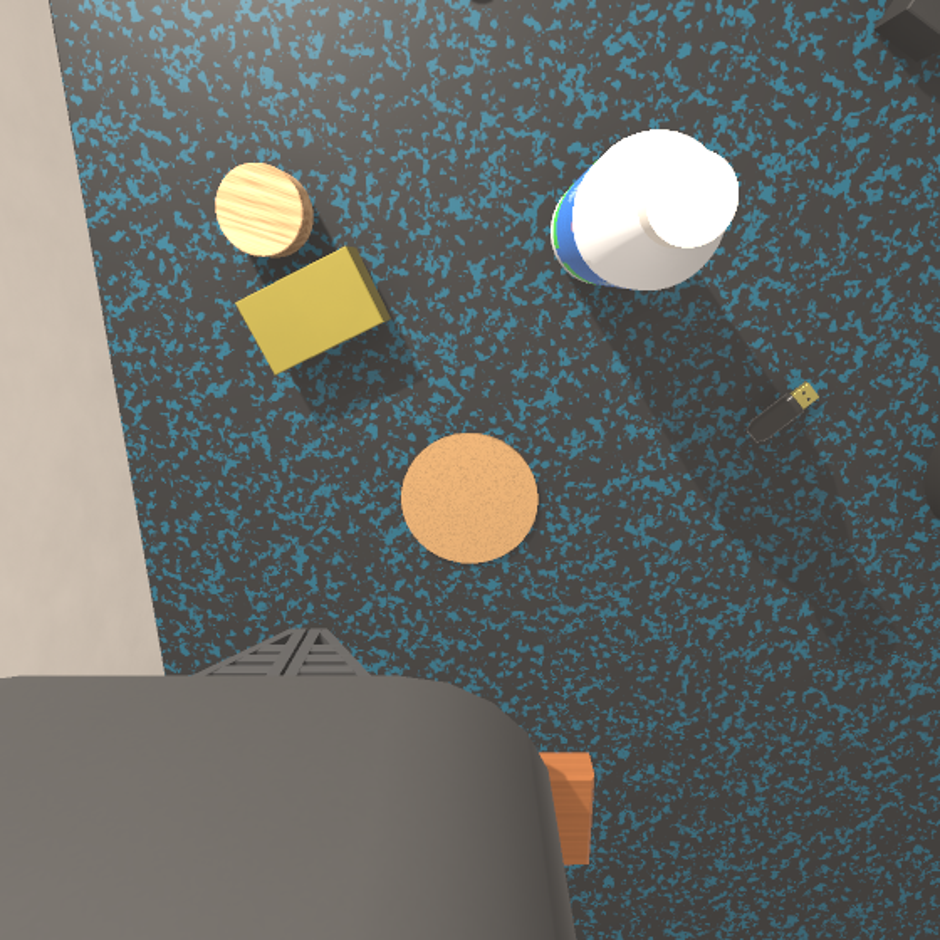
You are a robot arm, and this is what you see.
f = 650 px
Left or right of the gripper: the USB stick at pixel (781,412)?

Right.

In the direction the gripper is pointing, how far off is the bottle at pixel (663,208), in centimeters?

10 centimetres.

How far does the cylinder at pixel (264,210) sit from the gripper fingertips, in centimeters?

29 centimetres.

